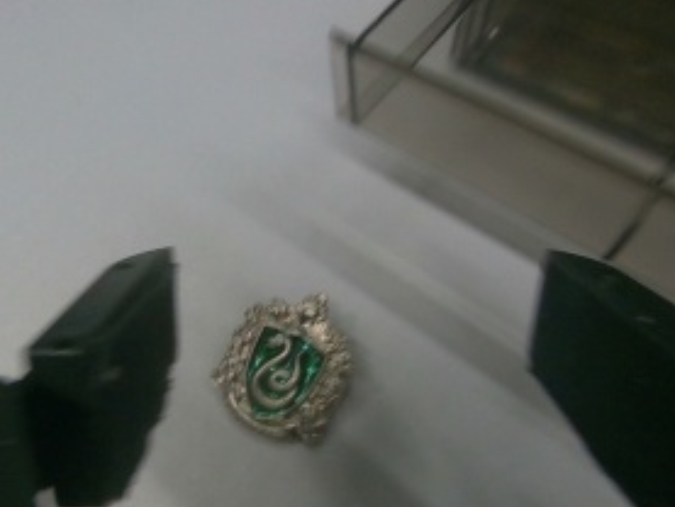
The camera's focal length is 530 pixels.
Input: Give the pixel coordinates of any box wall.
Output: <466, 147>
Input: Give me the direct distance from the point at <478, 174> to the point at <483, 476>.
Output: That's roughly 75 mm.
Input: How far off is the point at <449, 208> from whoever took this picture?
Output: Approximately 175 mm.
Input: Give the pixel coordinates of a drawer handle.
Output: I don't see a drawer handle.
